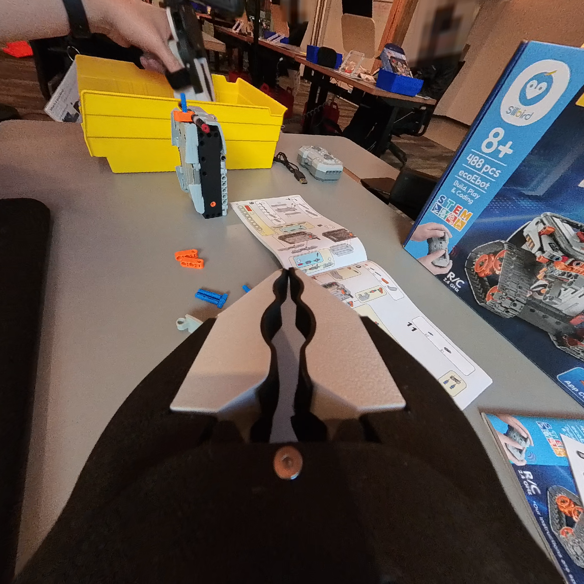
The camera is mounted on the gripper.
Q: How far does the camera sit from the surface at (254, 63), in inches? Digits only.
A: 107.7
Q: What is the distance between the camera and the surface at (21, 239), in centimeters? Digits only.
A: 22.6
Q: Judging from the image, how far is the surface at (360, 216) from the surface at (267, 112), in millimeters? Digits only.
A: 227
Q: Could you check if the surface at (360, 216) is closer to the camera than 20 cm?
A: No.
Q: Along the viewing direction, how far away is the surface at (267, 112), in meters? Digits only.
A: 0.399
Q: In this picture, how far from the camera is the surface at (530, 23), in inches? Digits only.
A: 182.3
